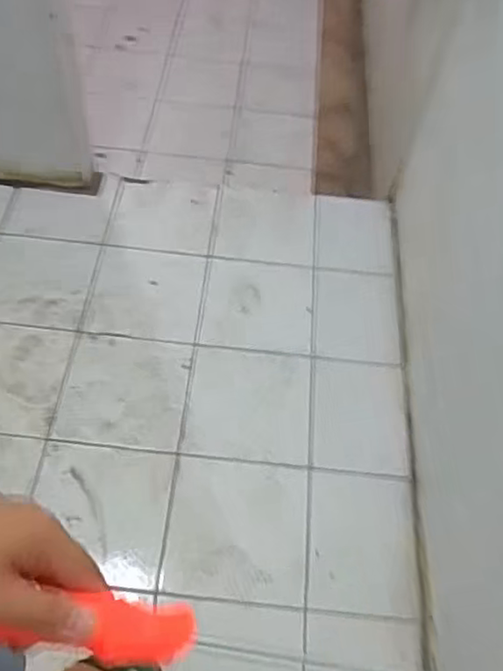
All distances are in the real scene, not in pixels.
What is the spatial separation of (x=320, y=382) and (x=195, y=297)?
15.27 inches

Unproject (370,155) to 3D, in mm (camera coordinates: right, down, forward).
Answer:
(417, -634, 2246)

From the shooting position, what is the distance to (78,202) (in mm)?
1788

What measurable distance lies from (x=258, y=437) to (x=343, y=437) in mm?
192

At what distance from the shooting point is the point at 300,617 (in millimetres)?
1244

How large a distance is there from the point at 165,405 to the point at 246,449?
0.690 ft

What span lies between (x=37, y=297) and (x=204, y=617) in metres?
0.85

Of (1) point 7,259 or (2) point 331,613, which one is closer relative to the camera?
(2) point 331,613

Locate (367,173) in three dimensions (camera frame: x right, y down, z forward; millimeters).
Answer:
(405, -568, 2232)

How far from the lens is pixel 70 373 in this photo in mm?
1486

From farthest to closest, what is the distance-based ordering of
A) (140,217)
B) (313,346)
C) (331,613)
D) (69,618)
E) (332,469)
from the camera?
(140,217), (313,346), (332,469), (331,613), (69,618)

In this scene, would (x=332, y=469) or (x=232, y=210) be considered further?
(x=232, y=210)

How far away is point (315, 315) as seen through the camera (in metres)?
1.63

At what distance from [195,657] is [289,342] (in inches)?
28.37

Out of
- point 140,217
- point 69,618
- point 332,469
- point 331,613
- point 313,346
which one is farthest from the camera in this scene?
point 140,217

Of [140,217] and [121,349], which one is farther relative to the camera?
[140,217]

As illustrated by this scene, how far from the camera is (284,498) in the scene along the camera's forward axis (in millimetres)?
1397

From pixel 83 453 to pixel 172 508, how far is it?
23.2 cm

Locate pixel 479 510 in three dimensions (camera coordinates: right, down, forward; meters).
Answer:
(0.478, 0.363, 1.362)

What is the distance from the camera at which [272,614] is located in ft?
4.09

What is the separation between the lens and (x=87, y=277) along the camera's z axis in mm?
1636

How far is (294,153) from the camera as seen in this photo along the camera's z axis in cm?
210.9

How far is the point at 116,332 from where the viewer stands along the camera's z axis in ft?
5.11
